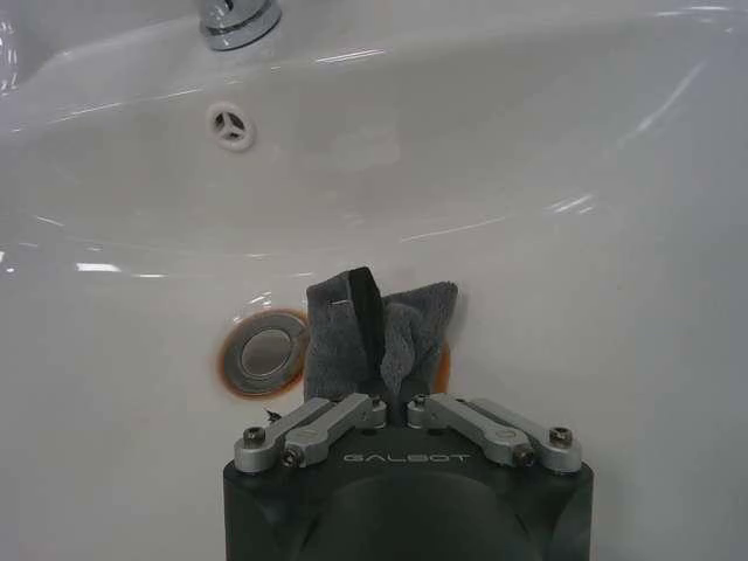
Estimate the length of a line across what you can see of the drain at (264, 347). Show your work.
Physical size ≈ 5.4 cm
Edge pixels: (264, 312), (264, 394)
Apparent size = 394 - 312 = 82 px
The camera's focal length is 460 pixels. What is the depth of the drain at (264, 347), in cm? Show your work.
Distance = focal length · physical size / apparent size = 460 · 5.4 / 82 = 30.3 cm
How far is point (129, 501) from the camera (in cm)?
25.2
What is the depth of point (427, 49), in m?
0.20
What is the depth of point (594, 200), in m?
0.24
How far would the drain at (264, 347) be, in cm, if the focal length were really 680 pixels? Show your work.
Distance = focal length · physical size / apparent size = 680 · 5.4 / 82 = 44.8 cm
